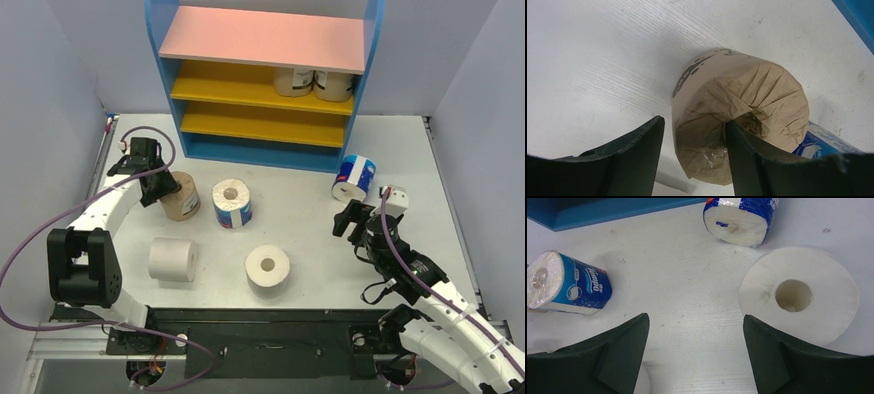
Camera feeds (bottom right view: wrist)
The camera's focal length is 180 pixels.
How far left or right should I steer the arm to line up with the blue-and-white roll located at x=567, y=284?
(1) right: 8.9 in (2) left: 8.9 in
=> (2) left: 8.9 in
